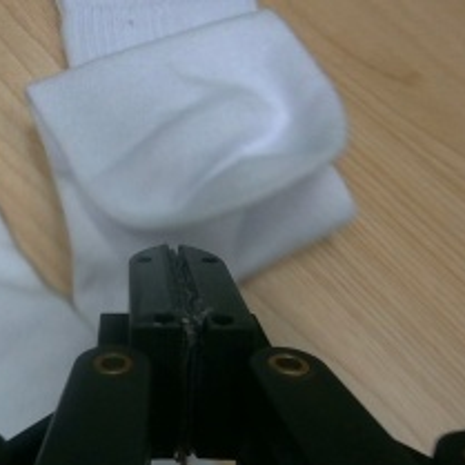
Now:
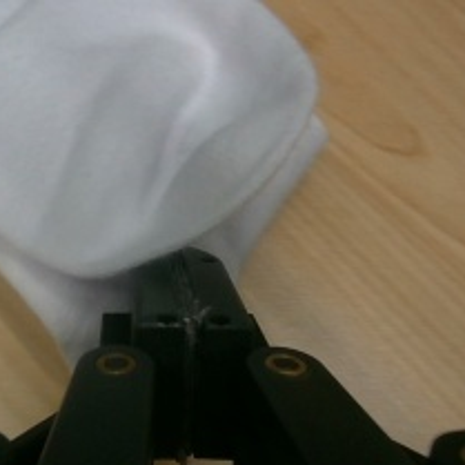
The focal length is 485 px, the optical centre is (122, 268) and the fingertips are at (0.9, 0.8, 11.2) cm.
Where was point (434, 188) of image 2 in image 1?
out of view
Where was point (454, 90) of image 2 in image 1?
out of view
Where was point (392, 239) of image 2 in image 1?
out of view
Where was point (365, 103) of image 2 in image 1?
[459, 127]
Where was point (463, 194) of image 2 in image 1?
out of view
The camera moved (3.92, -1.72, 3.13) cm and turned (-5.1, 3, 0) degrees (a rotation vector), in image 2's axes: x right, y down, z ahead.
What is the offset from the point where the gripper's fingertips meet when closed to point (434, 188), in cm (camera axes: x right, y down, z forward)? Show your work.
Same point in image 1: out of view, so can't triangulate
Estimated depth ≈ 13.3 cm
Right of the camera = (x - centre x) * depth / focal length = (434 - 122) * 13.3 / 485 = 8.6 cm
Down from the camera = (y - centre y) * depth / focal length = (188 - 268) * 13.3 / 485 = -2.2 cm
Offset = (right, down, depth) - fingertips = (8.6, -2.2, 13.3) - (0.9, 0.8, 11.2) = (7.7, -3.0, 2.1) cm
Between the fingers? no
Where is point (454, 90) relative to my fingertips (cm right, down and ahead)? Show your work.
Same point in image 1: out of view, so can't triangulate
Estimated depth ≈ 14.1 cm
Right of the camera ≈ 9.8 cm
Down from the camera ≈ -5.3 cm
Offset = (right, down, depth) - fingertips = (9.8, -5.3, 14.1) - (0.9, 0.8, 11.2) = (8.9, -6.1, 2.9) cm
Between the fingers? no
